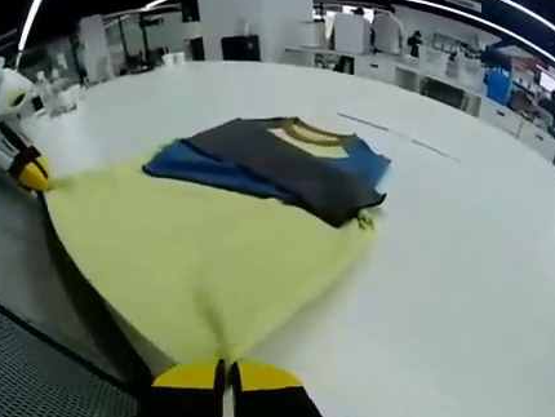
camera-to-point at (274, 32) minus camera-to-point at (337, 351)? 240.9 centimetres
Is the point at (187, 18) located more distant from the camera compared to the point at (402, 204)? yes
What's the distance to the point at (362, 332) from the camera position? 18.8 centimetres
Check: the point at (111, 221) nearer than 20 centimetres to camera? no
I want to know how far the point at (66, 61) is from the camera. 390.6 centimetres
